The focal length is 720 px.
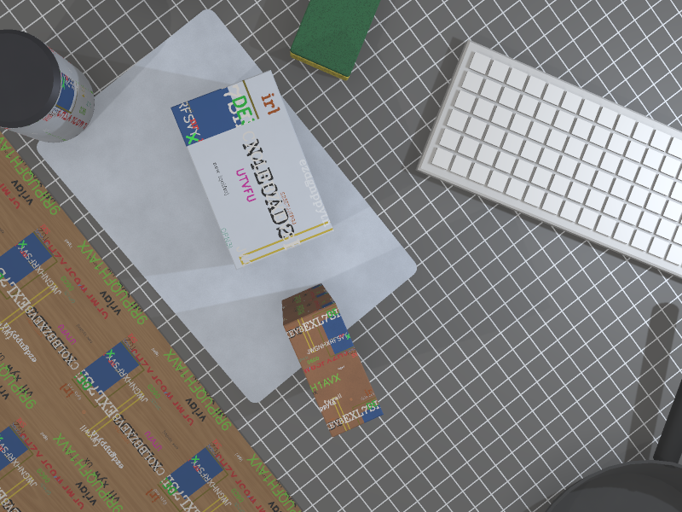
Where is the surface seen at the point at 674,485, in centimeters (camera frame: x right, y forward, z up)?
(33.1, 71.1, -22.7)

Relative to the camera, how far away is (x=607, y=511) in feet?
2.331

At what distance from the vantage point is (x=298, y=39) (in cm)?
64.2

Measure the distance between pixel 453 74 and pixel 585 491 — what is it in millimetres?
427

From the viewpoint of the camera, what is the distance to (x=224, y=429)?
52.12 inches

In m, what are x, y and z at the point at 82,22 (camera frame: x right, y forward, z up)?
(-0.234, 0.648, 0.211)

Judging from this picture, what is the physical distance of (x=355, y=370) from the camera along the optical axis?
51.5cm

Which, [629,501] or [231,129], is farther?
[629,501]

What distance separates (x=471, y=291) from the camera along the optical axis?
69.2 cm

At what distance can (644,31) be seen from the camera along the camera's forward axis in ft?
2.279

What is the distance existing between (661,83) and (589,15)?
97 mm

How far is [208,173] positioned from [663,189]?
431 mm

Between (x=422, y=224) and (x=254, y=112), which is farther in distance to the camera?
(x=422, y=224)

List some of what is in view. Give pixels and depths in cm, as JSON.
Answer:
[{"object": "box", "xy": [329, 360], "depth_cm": 51.3}, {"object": "can", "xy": [41, 90], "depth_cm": 54.1}]

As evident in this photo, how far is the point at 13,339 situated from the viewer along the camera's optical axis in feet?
4.208

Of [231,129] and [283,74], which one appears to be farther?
[283,74]

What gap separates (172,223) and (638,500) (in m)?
0.531

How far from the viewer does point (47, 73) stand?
1.775 ft
